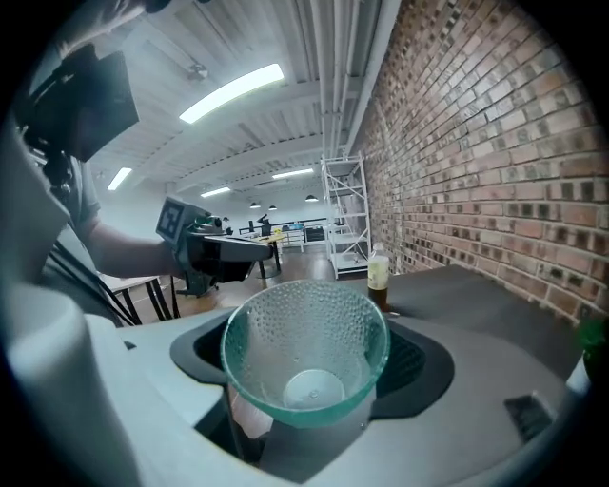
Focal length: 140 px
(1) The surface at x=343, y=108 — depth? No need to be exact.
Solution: approx. 1.5 m
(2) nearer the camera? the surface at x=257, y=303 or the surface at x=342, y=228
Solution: the surface at x=257, y=303
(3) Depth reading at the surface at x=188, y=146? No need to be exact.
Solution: approx. 1.8 m
